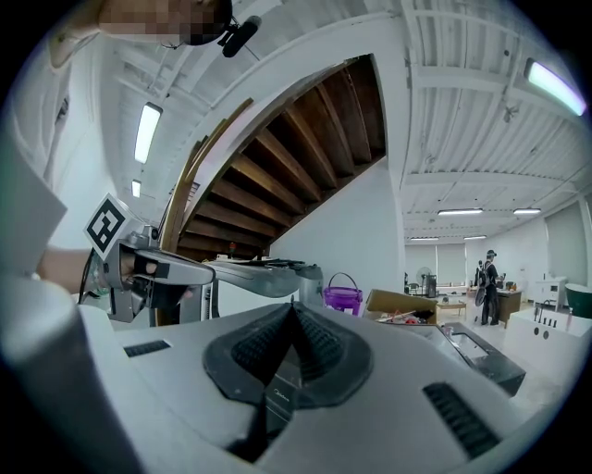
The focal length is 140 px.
Q: Ranking pixel [217, 248] and pixel [295, 185] by distance from the camera, which comes out farther?
A: pixel [217, 248]
Q: From where the camera is, is pixel [362, 161] the more distant one compared to pixel [394, 136]?
A: yes
Q: ok so pixel [293, 274] and pixel [397, 207], which one is further away from the camera in this shot
A: pixel [397, 207]
Q: Estimate the real-world distance between pixel [339, 128] and pixel [362, 161]. [centimetres] Number only.
A: 68
